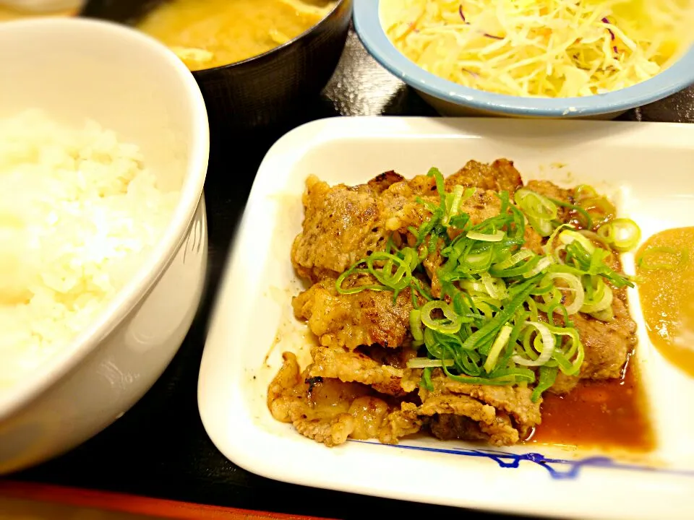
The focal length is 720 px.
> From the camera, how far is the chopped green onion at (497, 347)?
22.3 centimetres
